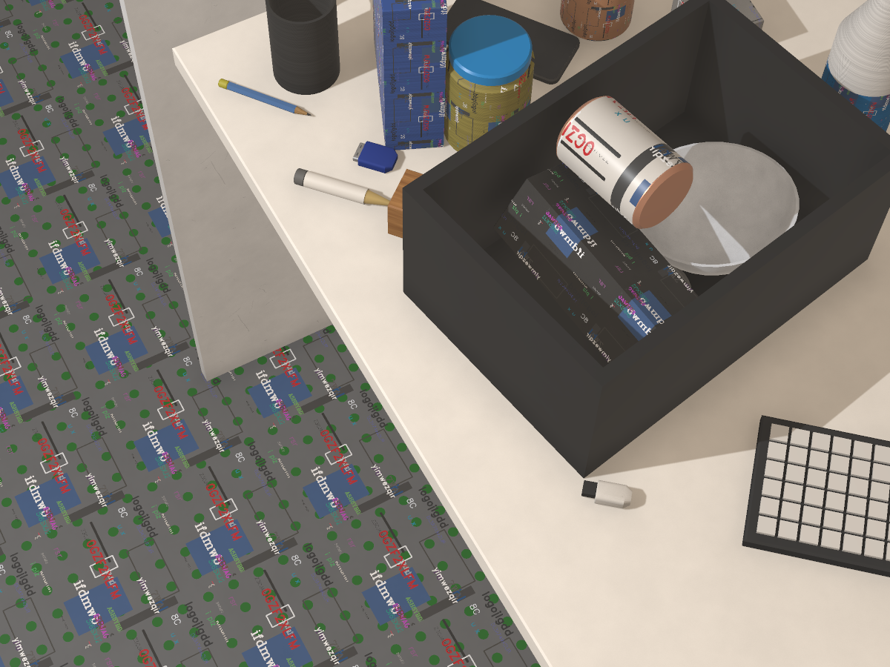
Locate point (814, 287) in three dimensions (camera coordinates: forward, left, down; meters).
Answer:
(1.556, -0.353, -0.044)

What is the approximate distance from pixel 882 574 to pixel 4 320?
1.62 metres

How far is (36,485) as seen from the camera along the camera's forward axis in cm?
245.7

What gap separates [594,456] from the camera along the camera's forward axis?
1456mm

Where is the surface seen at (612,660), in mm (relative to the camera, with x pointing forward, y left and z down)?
(1392, -143, 280)

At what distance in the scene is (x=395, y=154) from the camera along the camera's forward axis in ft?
5.44

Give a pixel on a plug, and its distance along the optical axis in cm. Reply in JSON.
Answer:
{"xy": [375, 157], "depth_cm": 165.4}

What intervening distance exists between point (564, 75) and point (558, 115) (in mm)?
228

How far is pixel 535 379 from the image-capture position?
1.44m

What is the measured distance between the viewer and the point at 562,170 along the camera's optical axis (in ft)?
4.95

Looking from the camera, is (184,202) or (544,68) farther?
(184,202)

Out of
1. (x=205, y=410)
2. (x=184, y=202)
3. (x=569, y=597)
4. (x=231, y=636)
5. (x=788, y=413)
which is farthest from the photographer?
(x=205, y=410)

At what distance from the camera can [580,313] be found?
4.908 feet

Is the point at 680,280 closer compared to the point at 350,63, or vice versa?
the point at 680,280

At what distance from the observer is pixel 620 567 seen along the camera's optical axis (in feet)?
4.71

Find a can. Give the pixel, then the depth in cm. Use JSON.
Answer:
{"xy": [624, 161], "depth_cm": 144.0}

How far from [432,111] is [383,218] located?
0.12 m

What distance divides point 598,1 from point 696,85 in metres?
0.14

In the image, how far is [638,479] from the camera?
58.35 inches
